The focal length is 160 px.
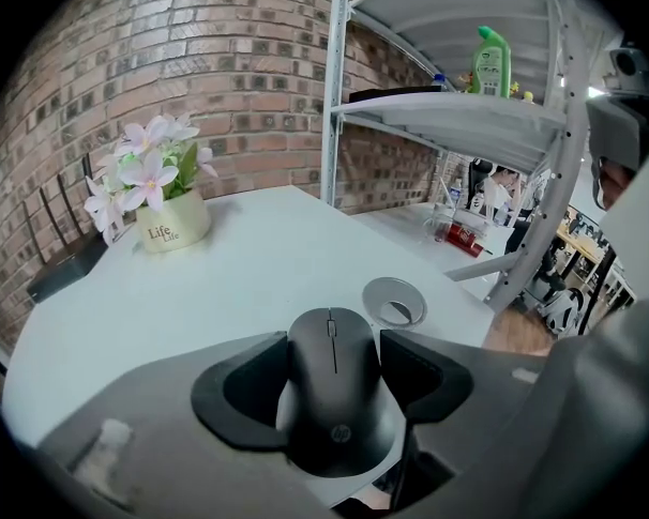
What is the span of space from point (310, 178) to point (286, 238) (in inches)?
16.13

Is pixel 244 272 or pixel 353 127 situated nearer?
pixel 244 272

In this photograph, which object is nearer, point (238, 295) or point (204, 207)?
point (238, 295)

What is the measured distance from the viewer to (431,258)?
45.6 centimetres

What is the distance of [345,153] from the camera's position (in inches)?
22.13

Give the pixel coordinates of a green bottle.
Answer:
(492, 60)

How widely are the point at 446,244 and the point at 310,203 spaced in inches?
20.99

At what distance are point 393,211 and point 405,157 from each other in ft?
1.02

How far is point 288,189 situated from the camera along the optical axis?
0.47 m

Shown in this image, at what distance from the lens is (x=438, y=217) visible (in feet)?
1.73

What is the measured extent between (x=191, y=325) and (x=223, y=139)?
0.48 metres

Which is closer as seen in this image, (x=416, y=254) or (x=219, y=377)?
(x=219, y=377)

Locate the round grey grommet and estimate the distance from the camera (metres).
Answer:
[393,302], 0.148 metres

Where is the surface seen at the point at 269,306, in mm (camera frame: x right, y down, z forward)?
(-51, 44, 144)

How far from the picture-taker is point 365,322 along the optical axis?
10.5 cm

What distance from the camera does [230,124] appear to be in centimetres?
33.3

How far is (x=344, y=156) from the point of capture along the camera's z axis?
568 millimetres

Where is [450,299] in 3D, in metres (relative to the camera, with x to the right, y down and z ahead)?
(0.138, 0.045, 0.148)

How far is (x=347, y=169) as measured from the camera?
0.61 m
